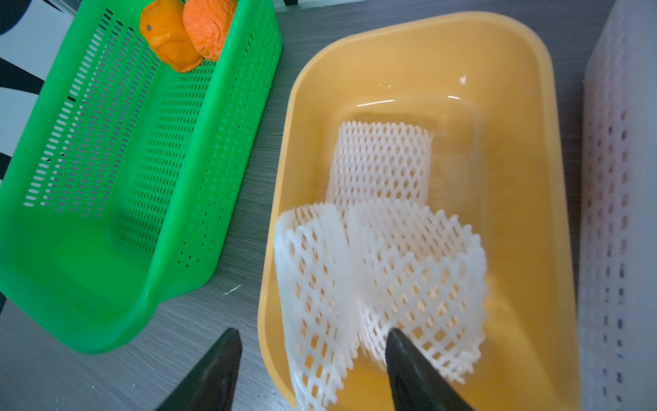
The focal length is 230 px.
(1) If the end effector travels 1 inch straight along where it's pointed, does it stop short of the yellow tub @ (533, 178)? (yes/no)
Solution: Yes
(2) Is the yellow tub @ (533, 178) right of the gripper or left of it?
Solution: Right
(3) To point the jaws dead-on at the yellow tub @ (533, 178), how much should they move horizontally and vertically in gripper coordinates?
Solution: Right: 0.124 m, up: 0.043 m
